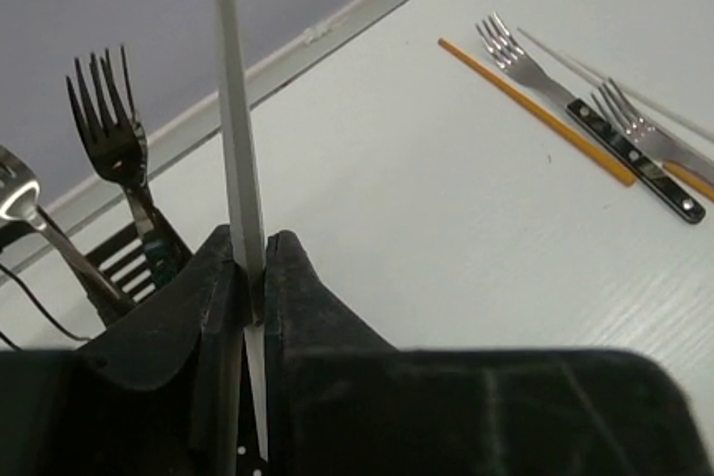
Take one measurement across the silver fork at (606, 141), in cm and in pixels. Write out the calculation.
Real size ≈ 22.3 cm
Endpoints: (478, 23), (693, 222)
Size in the image = √((693 - 478)² + (222 - 23)²) = 293 px
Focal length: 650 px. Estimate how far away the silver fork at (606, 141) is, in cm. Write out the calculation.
Distance = focal length · real size / size in the image = 650 · 22.3 / 293 = 49.5 cm
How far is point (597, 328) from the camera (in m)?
0.393
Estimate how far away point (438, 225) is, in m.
0.450
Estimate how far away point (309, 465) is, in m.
0.031
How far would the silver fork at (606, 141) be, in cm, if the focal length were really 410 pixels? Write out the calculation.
Distance = focal length · real size / size in the image = 410 · 22.3 / 293 = 31.2 cm
